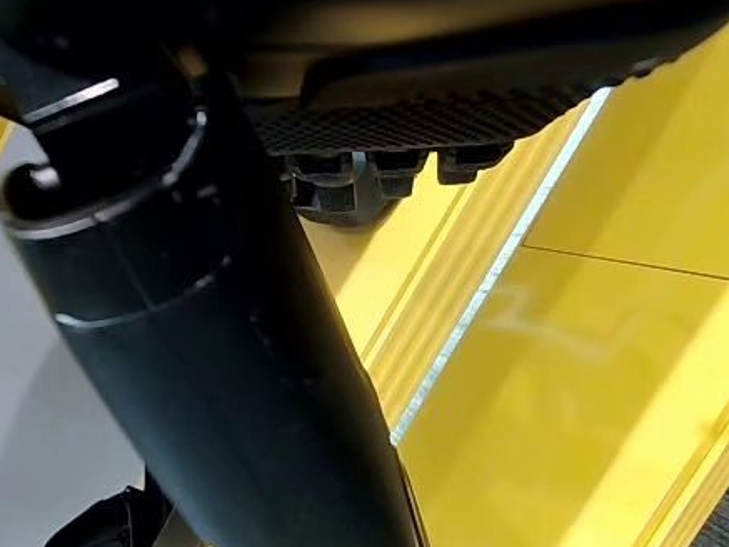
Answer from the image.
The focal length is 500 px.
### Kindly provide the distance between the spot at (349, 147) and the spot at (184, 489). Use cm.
5.6 cm

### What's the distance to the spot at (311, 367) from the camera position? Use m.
0.062 m

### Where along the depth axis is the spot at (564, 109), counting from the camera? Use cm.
7.5 cm

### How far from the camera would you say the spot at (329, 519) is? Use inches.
2.6 in

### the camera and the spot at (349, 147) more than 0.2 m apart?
No

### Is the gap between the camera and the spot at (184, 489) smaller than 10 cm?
Yes

